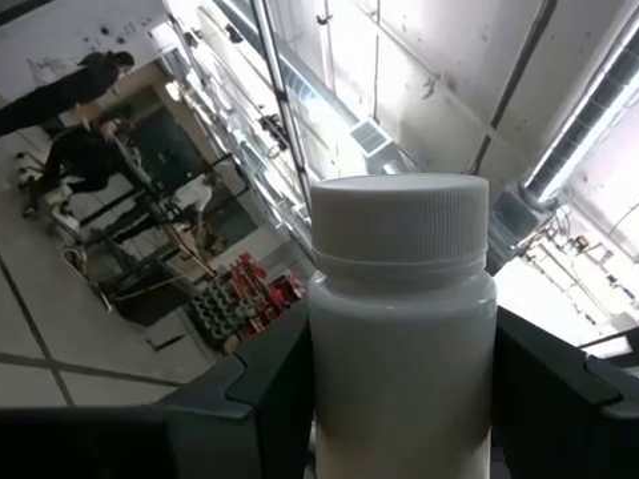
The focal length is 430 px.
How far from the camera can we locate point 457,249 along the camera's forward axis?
0.075 metres

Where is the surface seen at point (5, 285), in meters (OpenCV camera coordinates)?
(-1.991, 0.295, 2.908)

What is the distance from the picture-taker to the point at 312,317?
0.289 ft

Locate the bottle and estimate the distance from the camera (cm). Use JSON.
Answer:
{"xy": [400, 319], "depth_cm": 7.5}

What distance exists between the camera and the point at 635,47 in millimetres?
1426

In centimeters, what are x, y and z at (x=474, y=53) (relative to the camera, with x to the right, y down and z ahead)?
(97.9, -117.1, 263.9)

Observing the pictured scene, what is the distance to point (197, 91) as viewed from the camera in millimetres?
5548

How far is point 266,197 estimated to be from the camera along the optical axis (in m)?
5.785

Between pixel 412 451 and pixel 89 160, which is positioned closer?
pixel 412 451

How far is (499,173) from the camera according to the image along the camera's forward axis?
3045mm

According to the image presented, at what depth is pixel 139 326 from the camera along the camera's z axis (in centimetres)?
437.2

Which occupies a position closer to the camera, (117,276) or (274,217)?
(117,276)

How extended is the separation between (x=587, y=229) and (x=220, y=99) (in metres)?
4.599

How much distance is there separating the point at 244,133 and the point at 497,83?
379.6cm

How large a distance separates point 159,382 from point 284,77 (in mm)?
3168

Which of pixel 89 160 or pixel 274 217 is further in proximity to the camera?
pixel 274 217

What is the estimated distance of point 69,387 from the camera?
9.026 feet

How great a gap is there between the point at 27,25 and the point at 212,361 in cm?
411.1
